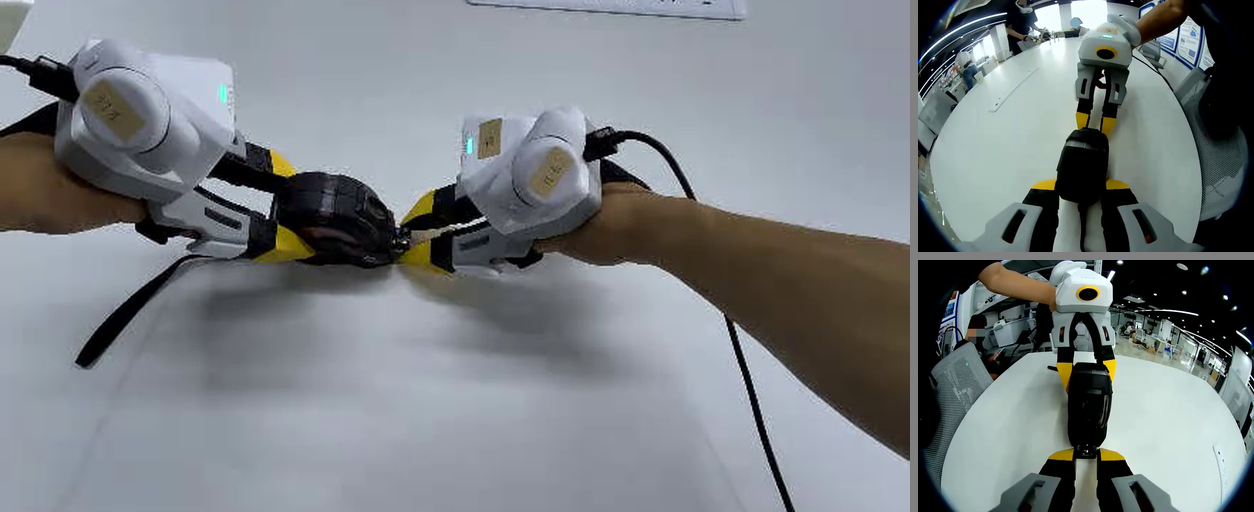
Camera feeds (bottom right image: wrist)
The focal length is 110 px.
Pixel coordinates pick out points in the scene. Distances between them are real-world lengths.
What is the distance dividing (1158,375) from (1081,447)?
1.199ft

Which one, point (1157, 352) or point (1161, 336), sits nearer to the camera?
point (1157, 352)

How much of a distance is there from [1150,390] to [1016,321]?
4.321 ft

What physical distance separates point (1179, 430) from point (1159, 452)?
0.266 ft

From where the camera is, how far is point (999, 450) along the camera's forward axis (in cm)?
10.6

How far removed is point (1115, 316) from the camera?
4.451 metres

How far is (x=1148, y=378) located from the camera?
12.09 inches

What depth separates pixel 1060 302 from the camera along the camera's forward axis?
108mm

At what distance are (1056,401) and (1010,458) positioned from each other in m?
0.127

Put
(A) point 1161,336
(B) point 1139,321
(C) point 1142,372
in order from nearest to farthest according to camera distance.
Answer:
(C) point 1142,372
(A) point 1161,336
(B) point 1139,321

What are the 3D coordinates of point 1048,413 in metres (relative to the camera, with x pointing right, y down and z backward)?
(-0.064, 0.031, -0.175)

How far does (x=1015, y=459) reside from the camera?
104 mm

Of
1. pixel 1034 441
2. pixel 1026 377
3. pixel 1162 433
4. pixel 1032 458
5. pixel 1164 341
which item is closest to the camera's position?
pixel 1032 458

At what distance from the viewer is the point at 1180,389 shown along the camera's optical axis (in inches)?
11.15

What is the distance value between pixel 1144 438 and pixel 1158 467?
5.2cm

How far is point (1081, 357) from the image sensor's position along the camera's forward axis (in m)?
0.406

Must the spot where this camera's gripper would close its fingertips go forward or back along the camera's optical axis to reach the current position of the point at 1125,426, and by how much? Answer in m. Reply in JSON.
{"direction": "forward", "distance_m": 0.039}

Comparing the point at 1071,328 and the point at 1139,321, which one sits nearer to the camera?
the point at 1071,328

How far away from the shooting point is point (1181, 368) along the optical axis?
2.716m

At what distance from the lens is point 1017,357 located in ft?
3.232

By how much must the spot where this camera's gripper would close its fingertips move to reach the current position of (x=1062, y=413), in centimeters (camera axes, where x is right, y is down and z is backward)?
(-4.4, -3.0, -5.2)

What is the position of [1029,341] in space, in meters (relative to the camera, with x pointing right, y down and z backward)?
(-0.546, -0.503, -0.877)

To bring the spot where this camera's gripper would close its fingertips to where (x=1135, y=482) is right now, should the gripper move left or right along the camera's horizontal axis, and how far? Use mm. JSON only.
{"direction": "right", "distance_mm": 24}

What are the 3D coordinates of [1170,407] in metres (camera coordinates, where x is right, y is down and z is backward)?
(0.197, 0.031, -0.208)

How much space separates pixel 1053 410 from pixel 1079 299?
0.578 ft

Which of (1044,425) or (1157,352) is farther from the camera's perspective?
(1157,352)

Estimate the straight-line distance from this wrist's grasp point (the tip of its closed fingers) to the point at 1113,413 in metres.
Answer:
0.078
